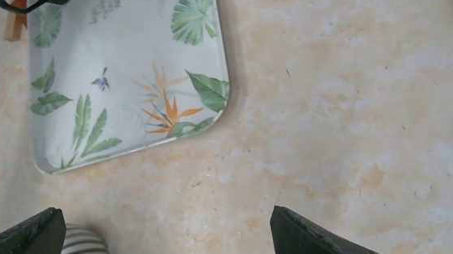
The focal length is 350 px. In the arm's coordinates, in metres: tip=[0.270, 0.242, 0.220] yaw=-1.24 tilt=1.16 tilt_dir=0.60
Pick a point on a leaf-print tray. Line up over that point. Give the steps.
Leaf-print tray: at (129, 73)
Going straight down, the gripper lands at: (286, 228)
Gap right in the picture ≈ -0.177 m
Gap up in the picture ≈ 0.193 m
Picture right, in the arm's axes = (cos(yaw), sin(yaw)) = (cos(-1.24), sin(-1.24)) = (0.325, -0.946)
Picture up, in the arm's axes = (-sin(yaw), cos(yaw)) = (0.946, 0.325)
Move = gap right × picture right + gap up × picture up = -0.177 × (0.325, -0.946) + 0.193 × (0.946, 0.325) = (0.125, 0.230) m
New position = tip + move = (0.270, 0.242) + (0.125, 0.230) = (0.395, 0.472) m
Length of the move = √(0.125² + 0.230²) = 0.262 m
Lined up to begin with (within 0.02 m)? 0.262 ≥ 0.02, so no
